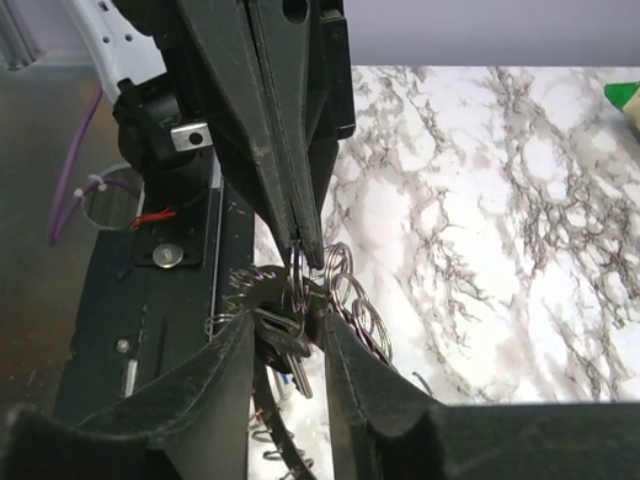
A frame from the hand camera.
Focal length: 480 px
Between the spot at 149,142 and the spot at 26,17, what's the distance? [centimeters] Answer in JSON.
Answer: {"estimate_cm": 40.6}
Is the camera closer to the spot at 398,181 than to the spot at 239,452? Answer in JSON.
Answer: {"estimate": false}
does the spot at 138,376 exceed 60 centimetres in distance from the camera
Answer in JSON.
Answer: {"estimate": false}
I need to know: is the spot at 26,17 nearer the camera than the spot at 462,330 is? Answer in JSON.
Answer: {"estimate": false}
